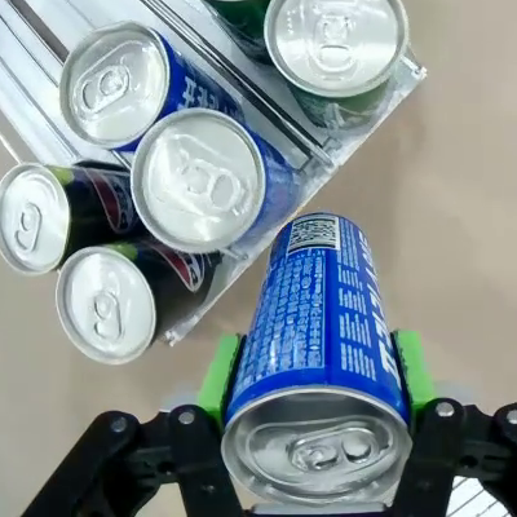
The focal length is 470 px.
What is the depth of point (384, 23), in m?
0.163
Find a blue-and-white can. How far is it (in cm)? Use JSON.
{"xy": [316, 433], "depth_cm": 10.6}
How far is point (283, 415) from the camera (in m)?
0.105
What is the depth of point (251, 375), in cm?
11.4
